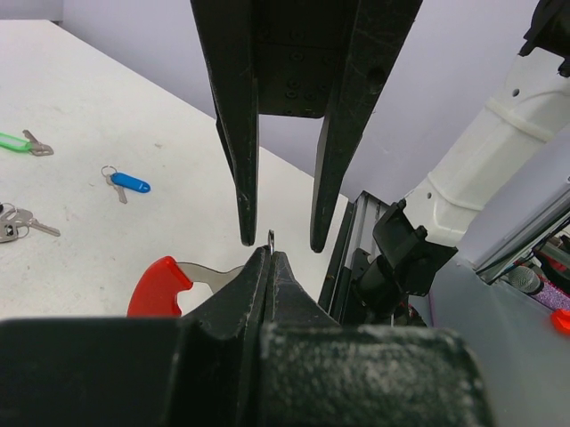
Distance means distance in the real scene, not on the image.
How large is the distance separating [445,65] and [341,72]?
0.55 metres

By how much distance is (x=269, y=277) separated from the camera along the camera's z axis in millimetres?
110

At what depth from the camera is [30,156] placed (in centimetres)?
41.3

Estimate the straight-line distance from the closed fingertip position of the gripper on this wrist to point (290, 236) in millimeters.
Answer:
377

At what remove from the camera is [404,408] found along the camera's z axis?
0.03 meters

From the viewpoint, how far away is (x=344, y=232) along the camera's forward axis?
0.60m

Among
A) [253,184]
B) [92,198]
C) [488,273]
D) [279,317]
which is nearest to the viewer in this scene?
[279,317]

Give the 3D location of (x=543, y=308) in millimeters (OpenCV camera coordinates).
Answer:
(545, 190, 724)

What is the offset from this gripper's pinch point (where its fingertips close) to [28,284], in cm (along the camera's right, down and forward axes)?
(-21.9, 4.1, 15.4)

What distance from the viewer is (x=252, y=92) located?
13.7 centimetres

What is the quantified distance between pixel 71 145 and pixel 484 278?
2.480 feet

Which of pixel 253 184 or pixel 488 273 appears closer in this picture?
pixel 253 184

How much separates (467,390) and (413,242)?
1.215 feet

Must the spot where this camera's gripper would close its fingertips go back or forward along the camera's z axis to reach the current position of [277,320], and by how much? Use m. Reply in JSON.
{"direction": "back", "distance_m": 0.073}

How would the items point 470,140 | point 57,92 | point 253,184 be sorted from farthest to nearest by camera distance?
point 57,92 > point 470,140 > point 253,184

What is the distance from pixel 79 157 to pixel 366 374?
0.51 meters

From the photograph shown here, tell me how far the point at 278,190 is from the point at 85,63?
0.42m

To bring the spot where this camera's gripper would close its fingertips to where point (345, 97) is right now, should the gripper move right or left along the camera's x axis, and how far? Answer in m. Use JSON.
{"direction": "right", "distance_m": 0.029}

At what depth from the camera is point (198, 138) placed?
612 mm

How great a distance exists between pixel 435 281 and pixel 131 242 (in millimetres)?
497

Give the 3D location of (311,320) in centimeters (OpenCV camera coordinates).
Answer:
(0.6, 2.3, 7.7)

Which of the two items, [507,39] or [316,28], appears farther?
[507,39]

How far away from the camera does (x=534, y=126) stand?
30.0 cm

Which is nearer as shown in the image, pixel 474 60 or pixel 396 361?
pixel 396 361

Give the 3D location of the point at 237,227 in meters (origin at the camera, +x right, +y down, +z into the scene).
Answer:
(-0.063, 0.013, 0.484)

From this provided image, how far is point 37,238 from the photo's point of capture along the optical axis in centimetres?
33.9

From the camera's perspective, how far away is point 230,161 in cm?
16.0
